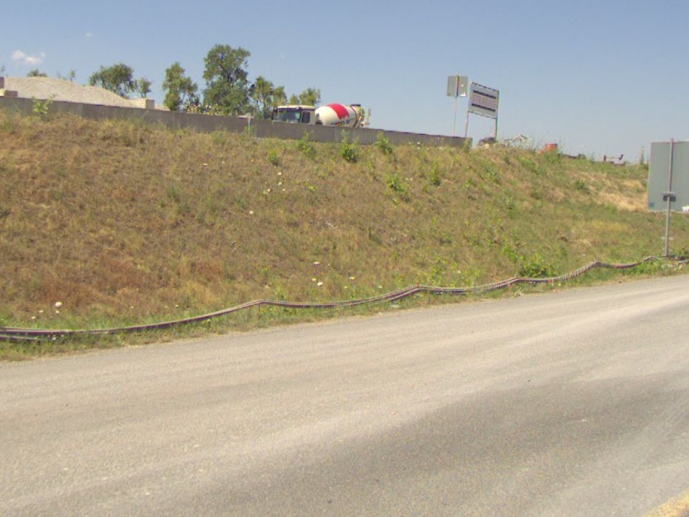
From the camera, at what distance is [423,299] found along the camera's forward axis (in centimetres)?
1369

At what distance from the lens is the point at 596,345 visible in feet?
30.3

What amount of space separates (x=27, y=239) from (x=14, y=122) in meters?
3.93

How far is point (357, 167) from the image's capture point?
2224 cm

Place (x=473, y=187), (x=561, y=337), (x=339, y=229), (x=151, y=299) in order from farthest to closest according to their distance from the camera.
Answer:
1. (x=473, y=187)
2. (x=339, y=229)
3. (x=151, y=299)
4. (x=561, y=337)

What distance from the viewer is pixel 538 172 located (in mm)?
30330

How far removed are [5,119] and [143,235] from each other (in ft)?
12.9

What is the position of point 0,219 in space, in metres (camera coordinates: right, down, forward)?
(-5.69, -0.60, 12.53)

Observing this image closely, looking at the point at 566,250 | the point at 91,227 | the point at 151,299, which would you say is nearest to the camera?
the point at 151,299

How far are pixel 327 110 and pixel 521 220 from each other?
98.7ft

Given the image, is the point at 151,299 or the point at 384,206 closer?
the point at 151,299

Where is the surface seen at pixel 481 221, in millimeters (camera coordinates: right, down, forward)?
(3721, -1008, 22899)

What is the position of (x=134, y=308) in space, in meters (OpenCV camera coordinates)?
(-3.20, 0.74, 11.89)

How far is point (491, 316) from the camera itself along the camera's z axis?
37.9ft

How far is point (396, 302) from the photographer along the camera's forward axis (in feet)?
43.0

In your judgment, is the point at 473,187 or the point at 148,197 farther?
the point at 473,187

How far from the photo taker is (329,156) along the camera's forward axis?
21711 mm

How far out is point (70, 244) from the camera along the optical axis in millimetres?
12808

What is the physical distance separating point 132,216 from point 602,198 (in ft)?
70.9

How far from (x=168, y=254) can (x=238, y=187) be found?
402cm

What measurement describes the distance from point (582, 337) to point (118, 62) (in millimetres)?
71335

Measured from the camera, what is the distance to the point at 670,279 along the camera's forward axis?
59.2 ft

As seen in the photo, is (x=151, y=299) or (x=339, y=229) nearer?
(x=151, y=299)
